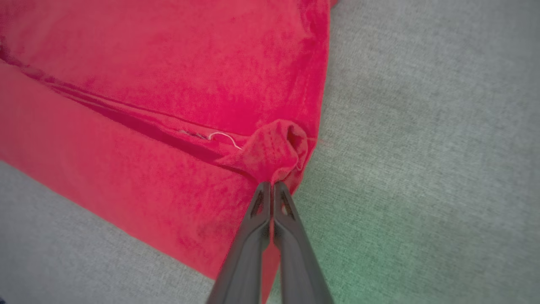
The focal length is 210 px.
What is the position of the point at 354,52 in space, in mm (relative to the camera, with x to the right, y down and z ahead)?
(54, -63, 130)

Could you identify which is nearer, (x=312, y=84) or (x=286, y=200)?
(x=286, y=200)

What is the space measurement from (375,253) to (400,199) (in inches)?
1.28

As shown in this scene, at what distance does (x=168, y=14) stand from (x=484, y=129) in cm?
21.4

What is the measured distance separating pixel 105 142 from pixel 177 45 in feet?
0.26

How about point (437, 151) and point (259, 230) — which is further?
point (437, 151)

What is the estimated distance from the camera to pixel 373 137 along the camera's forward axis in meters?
0.12

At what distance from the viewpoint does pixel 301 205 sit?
0.387 ft

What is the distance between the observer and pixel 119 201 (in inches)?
5.14

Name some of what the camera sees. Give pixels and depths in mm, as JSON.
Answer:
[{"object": "faint green tint", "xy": [358, 257], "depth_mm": 111}]

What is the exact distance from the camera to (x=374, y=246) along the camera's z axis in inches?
4.34

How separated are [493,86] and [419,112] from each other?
0.05m

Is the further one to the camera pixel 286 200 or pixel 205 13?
pixel 205 13

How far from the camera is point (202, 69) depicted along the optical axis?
13.2cm

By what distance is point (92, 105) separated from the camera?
141mm

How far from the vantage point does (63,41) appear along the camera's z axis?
0.506 feet

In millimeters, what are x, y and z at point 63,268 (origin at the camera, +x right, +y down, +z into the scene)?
(-148, 84, 141)

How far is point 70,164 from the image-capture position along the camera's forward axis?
5.43 inches
